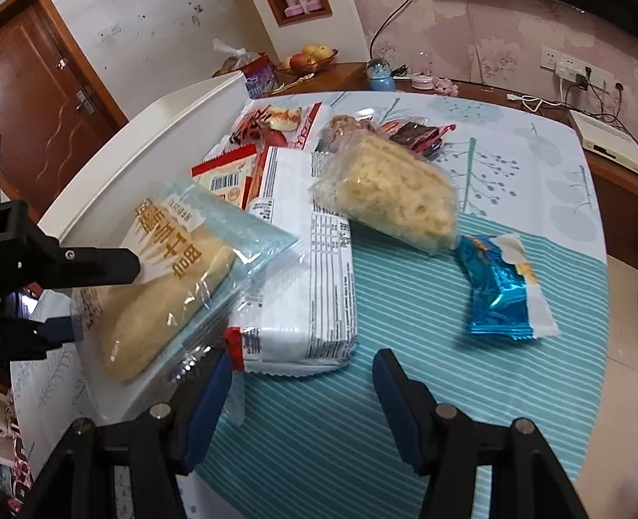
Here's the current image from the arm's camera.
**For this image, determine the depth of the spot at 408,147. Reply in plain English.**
The depth of the spot at 408,147 is 0.206 meters.

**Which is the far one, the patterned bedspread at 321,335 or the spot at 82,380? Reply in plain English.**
This photo doesn't show any patterned bedspread.

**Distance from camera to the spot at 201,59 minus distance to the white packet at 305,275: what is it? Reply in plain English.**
Along the optical axis, the spot at 201,59 is offset behind the white packet at 305,275 by 1.633 meters.

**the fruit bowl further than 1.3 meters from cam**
no

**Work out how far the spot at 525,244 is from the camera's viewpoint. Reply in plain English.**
The photo places the spot at 525,244 at a depth of 0.155 meters.

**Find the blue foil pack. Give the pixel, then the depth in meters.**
503,288, 0.116 meters

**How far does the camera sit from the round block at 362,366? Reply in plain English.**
I can't see the round block here.

